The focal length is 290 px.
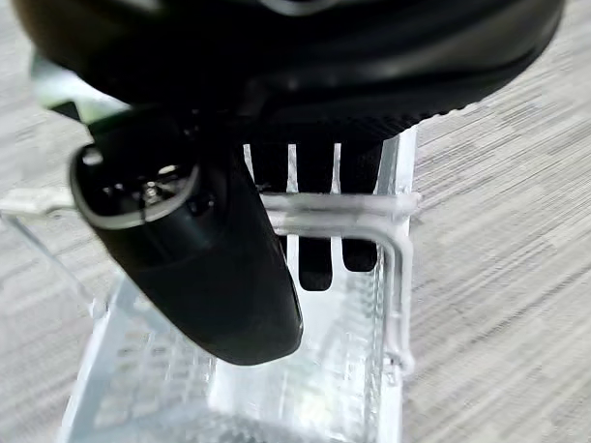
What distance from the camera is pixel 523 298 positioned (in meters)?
0.64

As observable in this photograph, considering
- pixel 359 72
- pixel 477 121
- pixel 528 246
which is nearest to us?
pixel 359 72

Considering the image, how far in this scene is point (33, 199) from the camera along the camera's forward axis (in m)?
0.14

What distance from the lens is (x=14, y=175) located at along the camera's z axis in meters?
0.84

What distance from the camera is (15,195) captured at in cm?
14.9

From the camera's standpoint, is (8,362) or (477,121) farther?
(477,121)

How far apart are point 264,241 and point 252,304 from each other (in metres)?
0.02

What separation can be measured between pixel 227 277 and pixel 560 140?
3.816ft

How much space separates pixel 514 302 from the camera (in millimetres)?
633

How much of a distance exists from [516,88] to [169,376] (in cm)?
127.0

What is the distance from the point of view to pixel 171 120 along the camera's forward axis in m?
0.06

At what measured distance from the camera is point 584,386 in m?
0.55

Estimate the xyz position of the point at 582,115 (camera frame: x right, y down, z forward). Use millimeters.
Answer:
(905, -333, 930)

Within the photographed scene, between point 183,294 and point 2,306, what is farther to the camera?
point 2,306

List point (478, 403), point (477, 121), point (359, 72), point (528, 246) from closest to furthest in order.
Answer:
point (359, 72) < point (478, 403) < point (528, 246) < point (477, 121)

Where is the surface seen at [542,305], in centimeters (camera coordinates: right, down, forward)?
(53.6, 18.2, 62.9)

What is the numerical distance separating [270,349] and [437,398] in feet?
2.04

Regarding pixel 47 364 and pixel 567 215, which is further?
pixel 567 215

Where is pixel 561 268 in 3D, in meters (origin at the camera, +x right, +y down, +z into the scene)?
(0.612, 0.108, 0.670)

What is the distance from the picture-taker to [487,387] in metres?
0.56

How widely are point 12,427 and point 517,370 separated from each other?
1003 millimetres

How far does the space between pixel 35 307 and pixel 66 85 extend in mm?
849

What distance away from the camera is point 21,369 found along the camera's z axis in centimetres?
59.0
